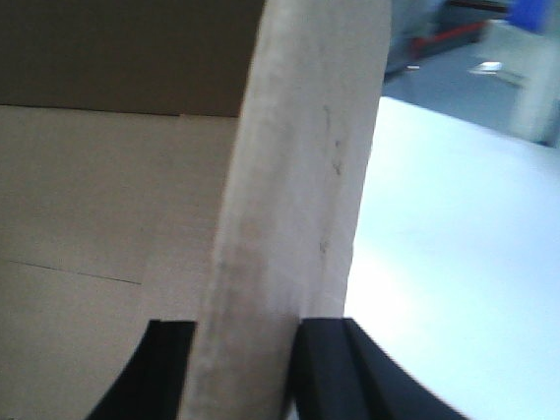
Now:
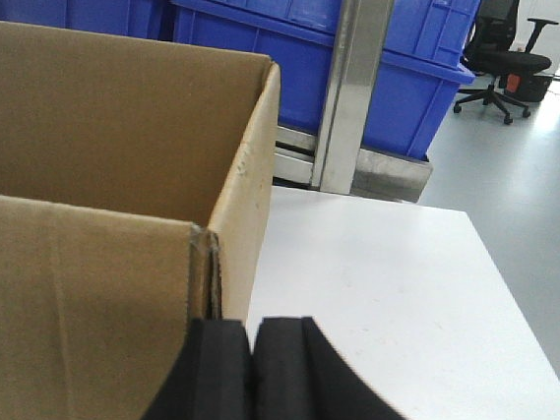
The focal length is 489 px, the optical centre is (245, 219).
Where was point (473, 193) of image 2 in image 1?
out of view
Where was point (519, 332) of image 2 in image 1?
out of view
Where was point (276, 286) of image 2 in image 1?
[425, 290]
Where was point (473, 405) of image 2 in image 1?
out of view
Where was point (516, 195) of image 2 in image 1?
out of view
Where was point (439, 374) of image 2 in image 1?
out of view
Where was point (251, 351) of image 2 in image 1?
on the gripper
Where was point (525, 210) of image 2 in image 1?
out of view
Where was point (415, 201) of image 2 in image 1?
out of view
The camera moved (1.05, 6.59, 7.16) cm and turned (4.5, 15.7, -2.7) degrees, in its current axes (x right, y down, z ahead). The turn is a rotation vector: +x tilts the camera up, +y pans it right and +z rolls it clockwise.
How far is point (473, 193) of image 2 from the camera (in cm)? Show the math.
In image 1: out of view, so can't triangulate
Depth ≈ 267.5 cm
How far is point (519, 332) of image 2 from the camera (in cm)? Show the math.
In image 1: out of view, so can't triangulate
Depth ≈ 53.3 cm
